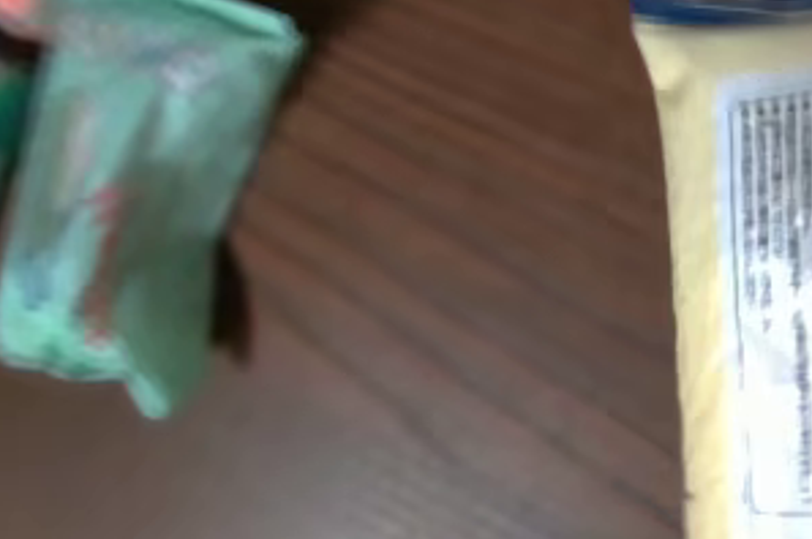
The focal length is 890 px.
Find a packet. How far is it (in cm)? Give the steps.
Location: (170, 63)
Opposite edges: (25, 152), (226, 212)
Size in the image = √((226 - 25)² + (212 - 152)²) = 210 px
Physical size ≈ 5.4 cm
Depth = focal length × physical size / size in the image = 890 × 5.4 / 210 = 22.9 cm
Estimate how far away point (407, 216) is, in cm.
23.7
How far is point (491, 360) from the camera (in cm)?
23.2
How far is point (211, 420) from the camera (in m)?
0.262
